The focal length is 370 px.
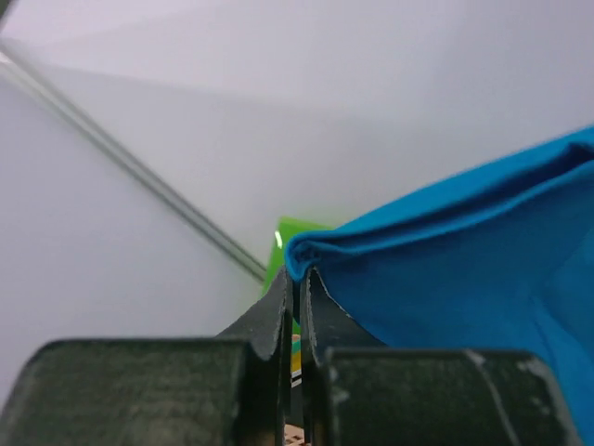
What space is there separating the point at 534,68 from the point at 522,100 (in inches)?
2.01

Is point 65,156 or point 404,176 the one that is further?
point 404,176

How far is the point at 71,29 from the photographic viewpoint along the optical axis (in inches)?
23.23

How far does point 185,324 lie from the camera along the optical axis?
0.571 meters

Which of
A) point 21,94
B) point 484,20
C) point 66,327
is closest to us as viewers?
point 66,327

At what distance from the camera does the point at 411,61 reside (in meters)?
0.585

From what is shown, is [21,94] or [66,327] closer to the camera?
[66,327]

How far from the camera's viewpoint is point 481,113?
0.621 m

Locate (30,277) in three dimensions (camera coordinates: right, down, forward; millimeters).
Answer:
(-332, 65, 439)

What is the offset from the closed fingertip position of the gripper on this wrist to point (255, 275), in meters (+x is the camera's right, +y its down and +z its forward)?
(-0.099, 0.091, 0.636)

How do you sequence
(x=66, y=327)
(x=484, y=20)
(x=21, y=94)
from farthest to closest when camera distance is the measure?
(x=21, y=94)
(x=484, y=20)
(x=66, y=327)

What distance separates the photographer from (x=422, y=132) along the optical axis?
64.2cm

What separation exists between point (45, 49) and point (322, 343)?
2.502 feet

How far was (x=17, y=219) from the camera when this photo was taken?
0.476 meters

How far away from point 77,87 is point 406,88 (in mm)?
570

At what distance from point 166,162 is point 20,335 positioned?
1.265ft

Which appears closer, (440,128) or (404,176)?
(440,128)

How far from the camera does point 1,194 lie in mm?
481

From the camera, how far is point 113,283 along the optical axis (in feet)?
1.689

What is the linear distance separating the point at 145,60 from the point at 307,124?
0.961 ft

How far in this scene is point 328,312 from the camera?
0.301 ft

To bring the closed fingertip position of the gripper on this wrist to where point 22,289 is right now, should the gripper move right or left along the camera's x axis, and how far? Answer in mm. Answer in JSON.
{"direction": "left", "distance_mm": 330}

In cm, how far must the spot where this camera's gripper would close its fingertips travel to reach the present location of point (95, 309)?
43.2

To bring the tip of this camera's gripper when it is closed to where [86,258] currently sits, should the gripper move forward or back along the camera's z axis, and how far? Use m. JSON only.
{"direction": "forward", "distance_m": 0.357}

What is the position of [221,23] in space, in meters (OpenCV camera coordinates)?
(-0.129, -0.319, 0.573)

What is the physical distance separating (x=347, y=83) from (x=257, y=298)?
1.472 feet

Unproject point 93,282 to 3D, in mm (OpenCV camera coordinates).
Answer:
(-285, 80, 492)
